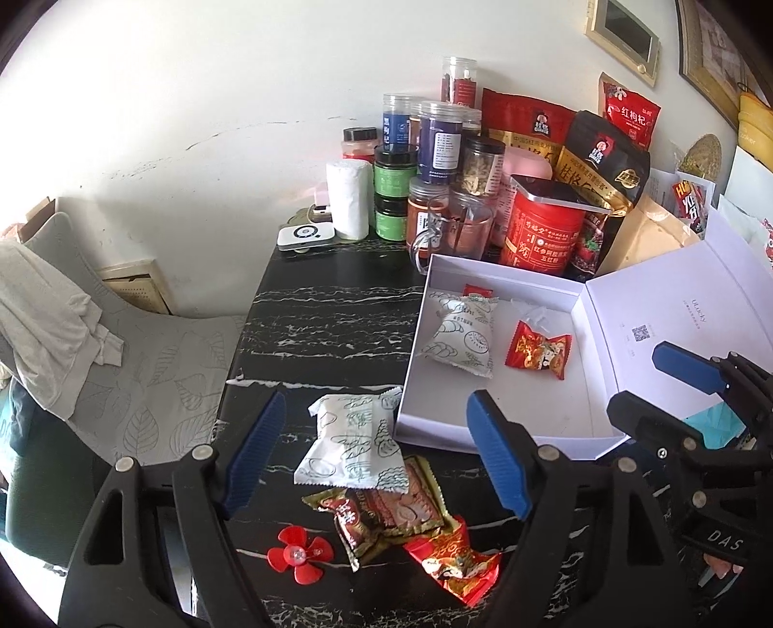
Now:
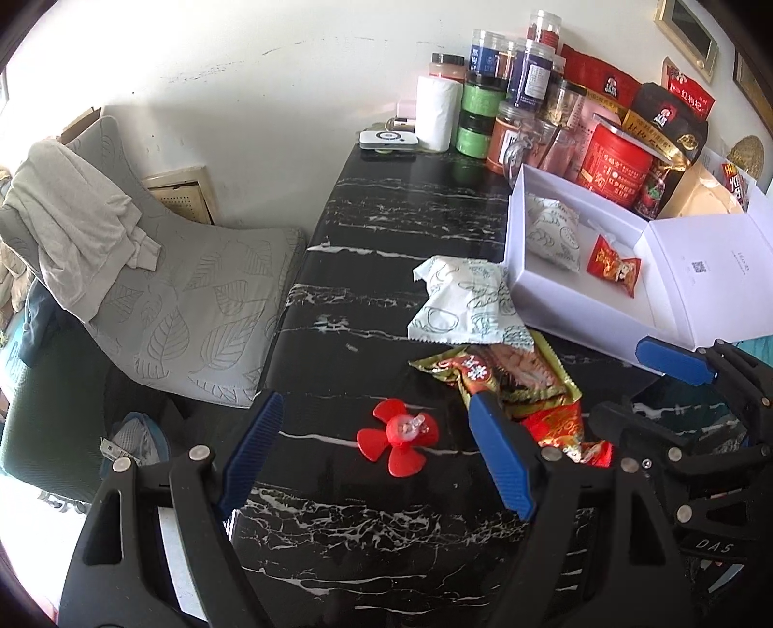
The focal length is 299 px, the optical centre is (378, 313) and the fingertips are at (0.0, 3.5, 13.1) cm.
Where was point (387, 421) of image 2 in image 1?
[286, 545]
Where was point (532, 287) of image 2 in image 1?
[414, 425]
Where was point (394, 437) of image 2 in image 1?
[289, 561]
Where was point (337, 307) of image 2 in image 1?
[250, 444]
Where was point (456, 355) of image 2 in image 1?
[336, 496]
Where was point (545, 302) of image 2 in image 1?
[433, 433]
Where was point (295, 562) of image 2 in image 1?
out of view
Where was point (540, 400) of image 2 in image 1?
[415, 534]
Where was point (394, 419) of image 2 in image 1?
[288, 547]
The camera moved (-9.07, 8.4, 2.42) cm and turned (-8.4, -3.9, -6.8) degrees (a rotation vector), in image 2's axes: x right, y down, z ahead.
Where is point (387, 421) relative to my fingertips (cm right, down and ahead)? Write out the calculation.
In image 1: (286, 545)
Lens distortion: too large to triangulate
Estimated depth ≈ 20.1 cm
Right of the camera ≈ 0.6 cm
Down from the camera ≈ 7.6 cm
Offset = (right, down, depth) - fingertips = (0.6, 7.6, 20.1) - (0.0, 3.5, 13.1) = (0.6, 4.1, 7.0) cm
Between the fingers? no
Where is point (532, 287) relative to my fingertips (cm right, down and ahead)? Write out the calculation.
In image 1: (414, 425)
Lens distortion: too large to triangulate
Estimated depth ≈ 22.4 cm
Right of the camera ≈ 12.7 cm
Down from the camera ≈ -2.1 cm
Offset = (right, down, depth) - fingertips = (12.7, -2.1, 22.4) - (0.0, 3.5, 13.1) = (12.7, -5.6, 9.3) cm
Between the fingers? no
